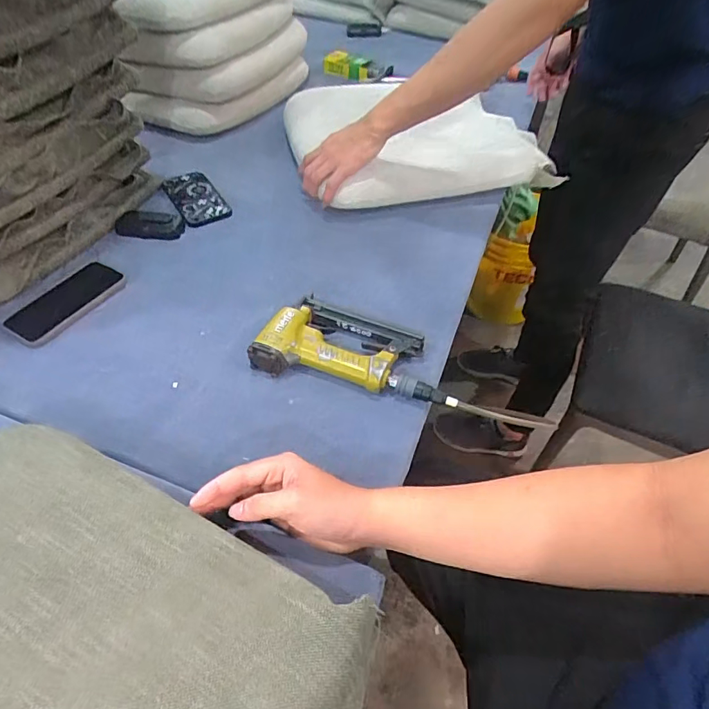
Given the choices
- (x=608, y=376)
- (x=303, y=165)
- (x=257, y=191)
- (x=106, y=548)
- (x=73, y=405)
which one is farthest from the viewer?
(x=608, y=376)

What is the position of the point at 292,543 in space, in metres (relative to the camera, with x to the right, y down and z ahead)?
(-0.061, 0.185, 0.465)

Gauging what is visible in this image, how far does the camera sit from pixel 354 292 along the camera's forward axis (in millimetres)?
727

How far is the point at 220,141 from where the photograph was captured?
1073mm

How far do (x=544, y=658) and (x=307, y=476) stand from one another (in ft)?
0.97

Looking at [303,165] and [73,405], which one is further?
[303,165]

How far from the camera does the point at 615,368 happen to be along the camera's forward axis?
3.583 feet

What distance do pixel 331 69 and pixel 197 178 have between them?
27.87 inches

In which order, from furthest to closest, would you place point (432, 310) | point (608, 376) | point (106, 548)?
1. point (608, 376)
2. point (432, 310)
3. point (106, 548)

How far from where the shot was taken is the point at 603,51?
0.78 m

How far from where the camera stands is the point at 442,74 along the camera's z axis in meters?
0.64

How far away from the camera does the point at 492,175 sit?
870 millimetres

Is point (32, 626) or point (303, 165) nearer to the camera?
point (32, 626)

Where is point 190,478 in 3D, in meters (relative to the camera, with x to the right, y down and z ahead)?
(-0.180, 0.135, 0.519)

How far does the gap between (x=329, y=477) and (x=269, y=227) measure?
0.53m

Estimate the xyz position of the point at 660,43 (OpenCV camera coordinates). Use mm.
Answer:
(474, -482, 736)

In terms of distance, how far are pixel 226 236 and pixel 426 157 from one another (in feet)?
1.25

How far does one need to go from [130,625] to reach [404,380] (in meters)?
0.36

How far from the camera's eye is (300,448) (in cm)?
54.5

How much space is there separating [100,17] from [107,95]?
10.2 cm

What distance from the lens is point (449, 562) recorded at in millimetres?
434

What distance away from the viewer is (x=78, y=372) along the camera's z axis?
0.61 metres

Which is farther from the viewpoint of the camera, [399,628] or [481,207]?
[399,628]
